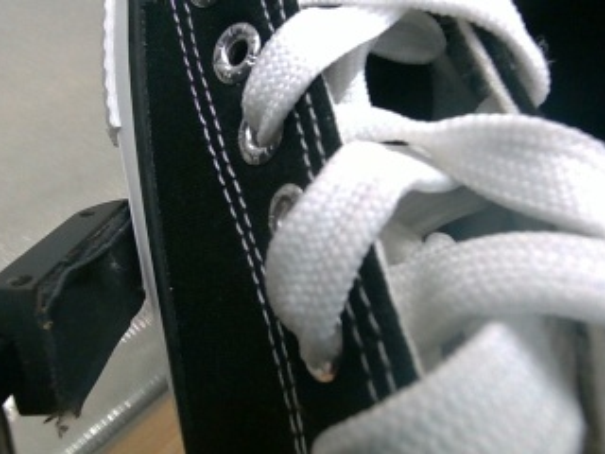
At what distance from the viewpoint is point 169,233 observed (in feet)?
0.264

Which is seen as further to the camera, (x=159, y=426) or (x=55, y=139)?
(x=55, y=139)

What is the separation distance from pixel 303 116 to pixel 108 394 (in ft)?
1.043

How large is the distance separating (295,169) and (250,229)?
13mm

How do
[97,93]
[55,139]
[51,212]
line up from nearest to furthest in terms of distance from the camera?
1. [51,212]
2. [55,139]
3. [97,93]

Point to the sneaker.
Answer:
(197, 284)

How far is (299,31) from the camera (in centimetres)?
6.7

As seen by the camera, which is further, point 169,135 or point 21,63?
point 21,63

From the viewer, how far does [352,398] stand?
6.0cm

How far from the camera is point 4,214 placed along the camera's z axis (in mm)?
333

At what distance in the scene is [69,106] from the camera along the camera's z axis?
0.387 metres

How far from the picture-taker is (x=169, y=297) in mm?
80

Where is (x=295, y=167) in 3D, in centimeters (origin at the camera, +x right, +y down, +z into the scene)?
(-0.1, -1.0, 6.7)

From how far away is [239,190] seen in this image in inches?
2.87

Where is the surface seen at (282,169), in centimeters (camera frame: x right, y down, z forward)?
(-0.3, -1.0, 6.8)

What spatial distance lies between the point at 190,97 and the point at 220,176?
0.055ft

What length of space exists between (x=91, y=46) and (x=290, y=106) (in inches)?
17.67

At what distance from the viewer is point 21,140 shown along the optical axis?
360 mm
